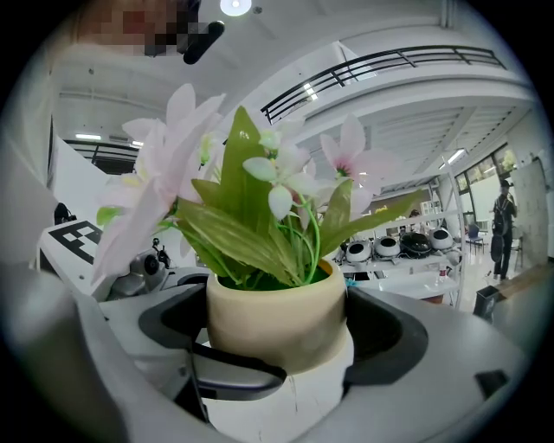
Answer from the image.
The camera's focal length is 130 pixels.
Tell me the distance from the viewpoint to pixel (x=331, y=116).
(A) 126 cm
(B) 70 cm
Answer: (A)
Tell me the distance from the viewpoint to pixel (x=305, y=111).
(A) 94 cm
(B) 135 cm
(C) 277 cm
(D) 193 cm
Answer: (B)
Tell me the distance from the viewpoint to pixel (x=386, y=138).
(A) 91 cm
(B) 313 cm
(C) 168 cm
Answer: (C)
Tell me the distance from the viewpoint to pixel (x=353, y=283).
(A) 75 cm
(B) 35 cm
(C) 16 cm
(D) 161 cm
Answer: (D)
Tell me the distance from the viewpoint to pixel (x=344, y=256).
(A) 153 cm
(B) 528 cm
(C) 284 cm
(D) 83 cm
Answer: (A)
